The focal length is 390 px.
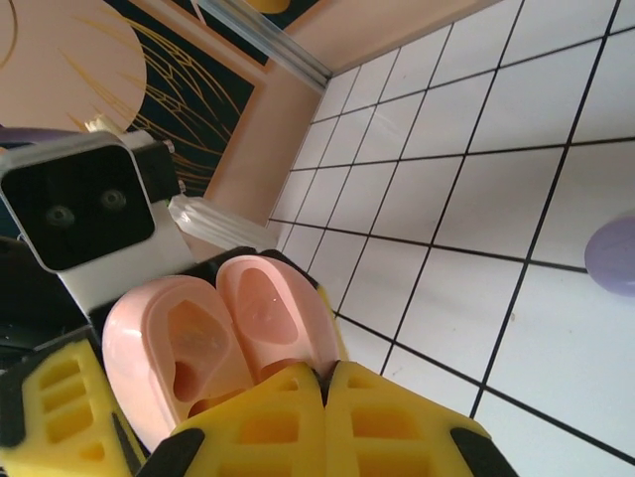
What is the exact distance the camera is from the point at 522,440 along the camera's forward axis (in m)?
0.253

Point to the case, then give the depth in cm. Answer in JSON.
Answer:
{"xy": [259, 313], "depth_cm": 9.7}

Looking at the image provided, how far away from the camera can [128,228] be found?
0.493 feet

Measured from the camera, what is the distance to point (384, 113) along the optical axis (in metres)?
0.552

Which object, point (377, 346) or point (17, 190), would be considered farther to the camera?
point (377, 346)

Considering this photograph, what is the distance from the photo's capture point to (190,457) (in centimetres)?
5.6

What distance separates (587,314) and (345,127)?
46.3 centimetres

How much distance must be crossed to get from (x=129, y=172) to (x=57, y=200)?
2.5 centimetres

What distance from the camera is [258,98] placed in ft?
2.547

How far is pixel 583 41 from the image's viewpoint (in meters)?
0.335

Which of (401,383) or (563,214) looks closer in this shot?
(563,214)

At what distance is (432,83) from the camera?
48.8 centimetres

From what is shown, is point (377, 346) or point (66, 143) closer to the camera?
point (66, 143)

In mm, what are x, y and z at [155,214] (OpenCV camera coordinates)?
(-67, -12, 161)

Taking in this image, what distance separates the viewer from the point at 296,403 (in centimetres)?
7.1

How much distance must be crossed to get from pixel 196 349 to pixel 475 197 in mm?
326

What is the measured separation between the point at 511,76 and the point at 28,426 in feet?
1.460

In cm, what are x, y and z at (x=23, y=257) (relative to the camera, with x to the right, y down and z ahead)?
(-15.1, 0.8, 19.9)
